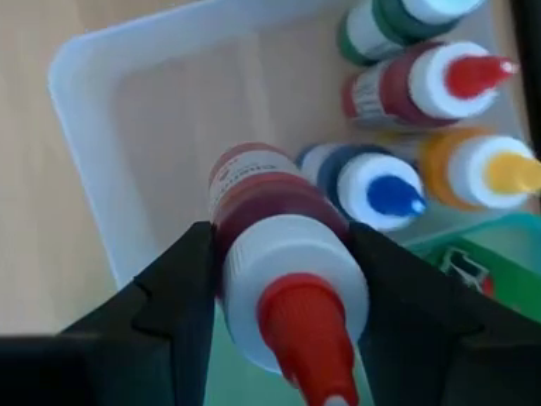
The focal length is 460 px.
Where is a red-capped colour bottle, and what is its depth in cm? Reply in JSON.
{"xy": [293, 289], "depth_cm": 7.6}
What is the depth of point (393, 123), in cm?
20.3
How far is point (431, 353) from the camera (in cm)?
6.4
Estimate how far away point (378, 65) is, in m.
0.215
